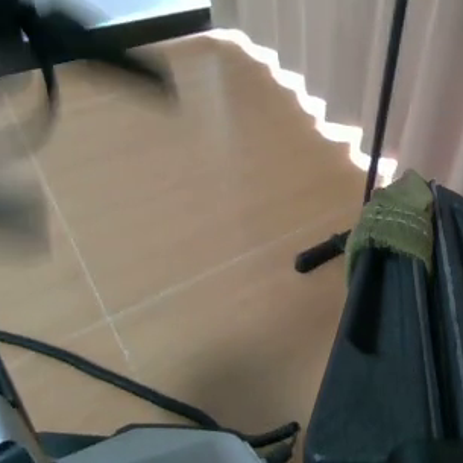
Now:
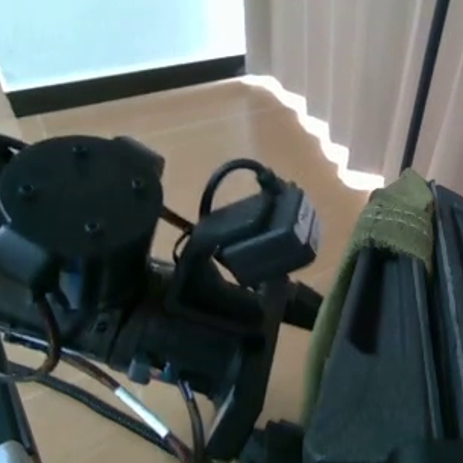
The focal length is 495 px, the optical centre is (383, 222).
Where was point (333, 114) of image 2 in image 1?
[307, 66]
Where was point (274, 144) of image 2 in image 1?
[248, 100]
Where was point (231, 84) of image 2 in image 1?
[198, 39]
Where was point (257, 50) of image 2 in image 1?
[222, 2]
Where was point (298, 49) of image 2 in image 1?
out of view
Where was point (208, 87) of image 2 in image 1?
[176, 43]
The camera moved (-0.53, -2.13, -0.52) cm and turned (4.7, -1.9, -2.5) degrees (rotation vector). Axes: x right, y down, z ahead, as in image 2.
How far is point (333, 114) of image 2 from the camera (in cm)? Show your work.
Same point in image 1: (307, 66)
Lens distortion: small
With the camera's turn undone = (307, 66) rotated by (-4.7, 1.9, 2.5) degrees = (331, 107)
Shift in y = 107 - 114 = -7 px, too small to triangulate
Estimated depth: about 143.2 cm
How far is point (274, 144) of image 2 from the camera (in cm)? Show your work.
Same point in image 1: (248, 100)
Lens distortion: small
With the camera's turn undone = (248, 100) rotated by (-4.7, 1.9, 2.5) degrees = (272, 138)
Shift in y = 138 - 144 = -6 px, too small to triangulate
Estimated depth: about 161.6 cm
